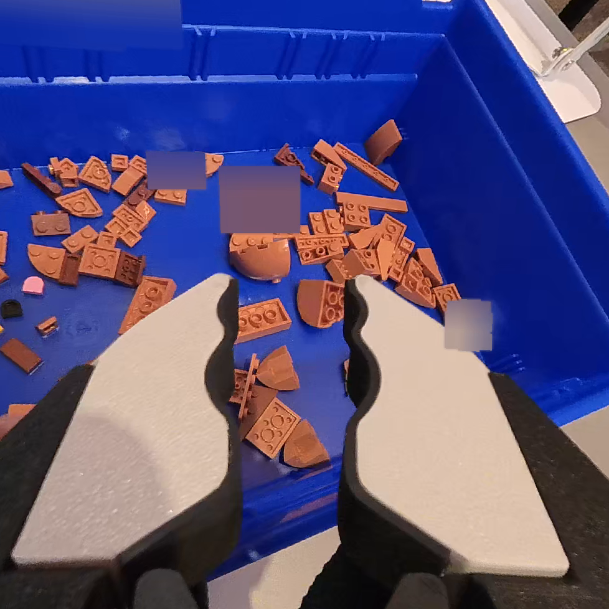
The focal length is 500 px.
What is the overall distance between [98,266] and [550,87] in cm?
40.4

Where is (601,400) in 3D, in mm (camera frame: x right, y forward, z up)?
(105, 179, -34)

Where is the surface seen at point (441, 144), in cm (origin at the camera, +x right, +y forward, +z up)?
(8.0, 29.6, 9.3)

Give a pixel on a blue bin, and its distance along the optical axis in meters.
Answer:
(531, 183), 0.251 meters

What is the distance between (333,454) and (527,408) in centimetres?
16.4

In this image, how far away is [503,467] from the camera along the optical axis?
0.250 ft

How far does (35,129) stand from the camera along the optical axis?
23.8 cm

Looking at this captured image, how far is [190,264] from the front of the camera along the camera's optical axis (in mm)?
259

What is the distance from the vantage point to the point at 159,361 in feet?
0.307

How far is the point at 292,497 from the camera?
15.2cm

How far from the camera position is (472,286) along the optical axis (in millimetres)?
292

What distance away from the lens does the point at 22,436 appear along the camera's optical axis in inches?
3.03

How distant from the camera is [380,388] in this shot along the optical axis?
0.090 metres
